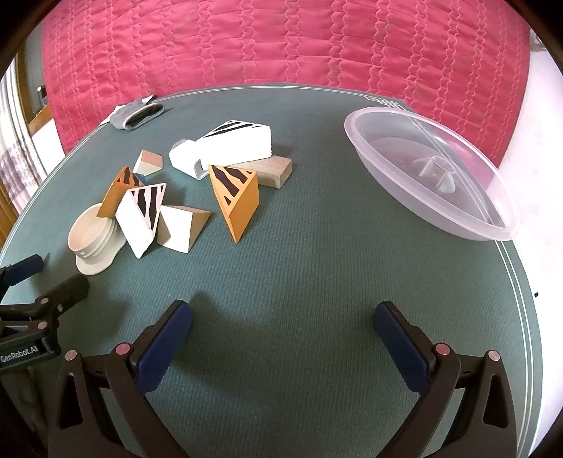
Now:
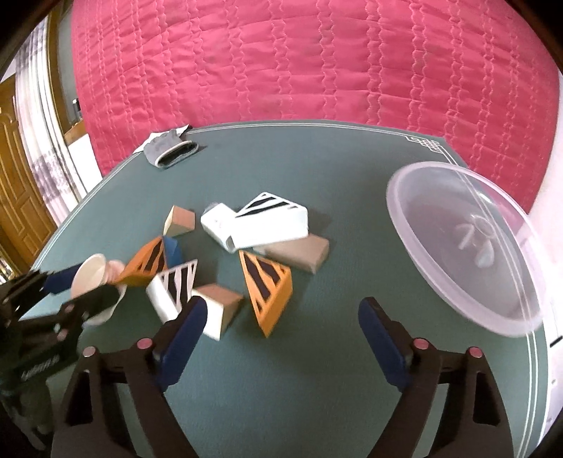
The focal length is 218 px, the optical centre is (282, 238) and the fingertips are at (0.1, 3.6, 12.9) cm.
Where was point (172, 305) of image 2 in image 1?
[141, 218]
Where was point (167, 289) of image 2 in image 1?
[137, 203]
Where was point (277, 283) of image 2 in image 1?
[244, 182]
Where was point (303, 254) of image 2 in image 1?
[267, 168]
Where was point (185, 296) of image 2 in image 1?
[154, 210]
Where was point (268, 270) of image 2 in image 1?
[235, 174]
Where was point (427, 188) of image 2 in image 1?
[383, 128]
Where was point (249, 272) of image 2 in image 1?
[217, 177]
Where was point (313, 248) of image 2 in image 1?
[277, 165]
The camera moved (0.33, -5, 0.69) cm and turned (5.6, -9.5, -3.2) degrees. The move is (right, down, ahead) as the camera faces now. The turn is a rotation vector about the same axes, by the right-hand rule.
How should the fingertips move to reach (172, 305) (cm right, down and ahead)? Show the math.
In image 1: (141, 218)
Lens distortion: too large to triangulate
Depth by eye ≈ 12.7 cm
Right of the camera ≈ -7.3 cm
Down from the camera ≈ 4.4 cm
Offset = (right, down, depth) - fingertips = (-7.3, 4.4, 12.7) - (0.1, 3.6, 12.9) = (-7.4, 0.8, -0.2) cm
Between the fingers? no
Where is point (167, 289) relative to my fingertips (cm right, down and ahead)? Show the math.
In image 1: (137, 203)
Lens distortion: too large to triangulate
Depth by eye ≈ 12.9 cm
Right of the camera ≈ -7.7 cm
Down from the camera ≈ 3.4 cm
Offset = (right, down, depth) - fingertips = (-7.7, 3.4, 12.9) - (0.1, 3.6, 12.9) = (-7.8, -0.2, 0.0) cm
Between the fingers? no
